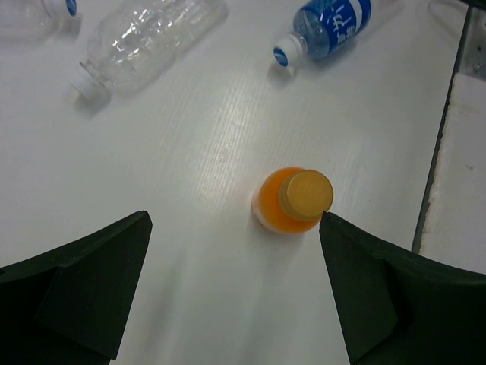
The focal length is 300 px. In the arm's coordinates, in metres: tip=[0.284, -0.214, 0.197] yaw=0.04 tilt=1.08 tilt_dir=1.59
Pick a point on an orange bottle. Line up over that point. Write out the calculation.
Orange bottle: pixel (289, 204)
Going straight down, the gripper lands at: (232, 234)
Gap right in the image ≈ 0.044 m
Gap up in the image ≈ 0.017 m
Image right, in the arm's axes = (cos(yaw), sin(yaw)) = (cos(0.04), sin(0.04)) = (0.999, 0.040)
Image up, in the arm's axes = (-sin(yaw), cos(yaw)) = (-0.040, 0.999)
Move = gap right × image right + gap up × image up = 0.044 × (0.999, 0.040) + 0.017 × (-0.040, 0.999) = (0.043, 0.019) m
Target = tip + move = (0.284, -0.214) + (0.043, 0.019) = (0.327, -0.195) m
Length of the move = √(0.043² + 0.019²) = 0.047 m
Lined up to begin with (within 0.02 m)? 0.047 ≥ 0.02, so no
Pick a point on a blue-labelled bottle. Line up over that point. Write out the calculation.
Blue-labelled bottle: pixel (324, 23)
Going straight down, the gripper lands at: (232, 234)
Gap right in the image ≈ 0.099 m
Gap up in the image ≈ 0.222 m
Image right, in the arm's axes = (cos(yaw), sin(yaw)) = (cos(0.04), sin(0.04)) = (0.999, 0.040)
Image up, in the arm's axes = (-sin(yaw), cos(yaw)) = (-0.040, 0.999)
Move = gap right × image right + gap up × image up = 0.099 × (0.999, 0.040) + 0.222 × (-0.040, 0.999) = (0.090, 0.226) m
Target = tip + move = (0.284, -0.214) + (0.090, 0.226) = (0.374, 0.012) m
Length of the move = √(0.090² + 0.226²) = 0.243 m
Lined up to begin with (within 0.02 m)? 0.243 ≥ 0.02, so no
